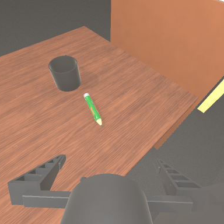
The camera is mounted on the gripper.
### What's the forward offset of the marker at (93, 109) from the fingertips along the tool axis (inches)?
About 10.6 in.

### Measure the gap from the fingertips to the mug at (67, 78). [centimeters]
My estimate: 34.7 cm.

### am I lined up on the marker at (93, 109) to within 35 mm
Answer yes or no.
No.

